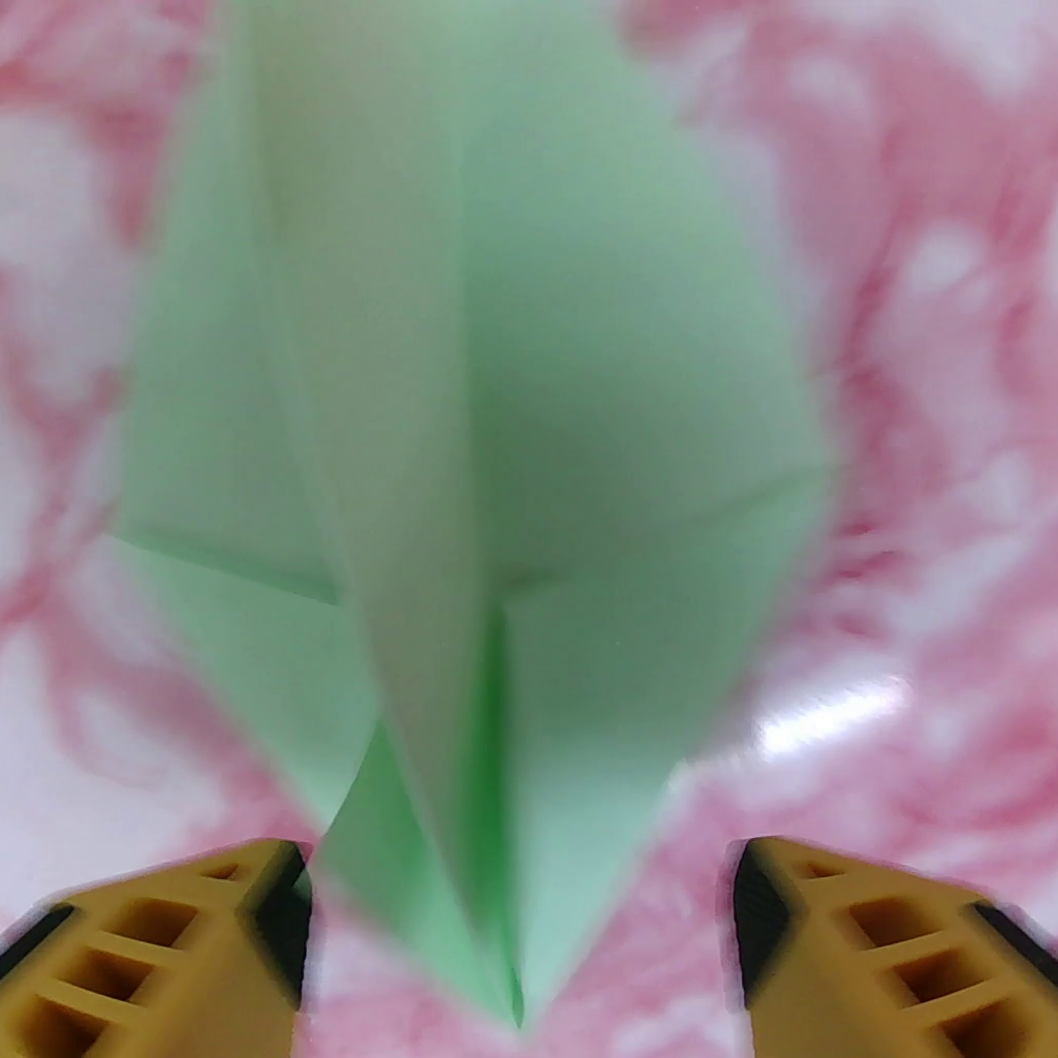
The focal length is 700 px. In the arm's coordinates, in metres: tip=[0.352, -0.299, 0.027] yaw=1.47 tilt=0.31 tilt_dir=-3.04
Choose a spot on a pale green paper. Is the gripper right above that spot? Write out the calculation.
Pale green paper: pixel (477, 461)
Where the gripper would land: (487, 784)
Offset right in the picture ≈ -0.001 m
Offset up in the picture ≈ 0.053 m
Picture right, in the arm's axes = (cos(yaw), sin(yaw)) = (cos(1.47), sin(1.47)) = (0.101, 0.995)
Picture up, in the arm's axes = (-sin(yaw), cos(yaw)) = (-0.995, 0.101)
Move = offset right × picture right + offset up × picture up = -0.001 × (0.101, 0.995) + 0.053 × (-0.995, 0.101) = (-0.053, 0.004) m
Target = tip + move = (0.352, -0.299) + (-0.053, 0.004) = (0.299, -0.295) m
Distance to move = √((-0.053)² + 0.004²) = 0.053 m
Lined up (within 0.02 m)? 0.053 ≥ 0.02, so no
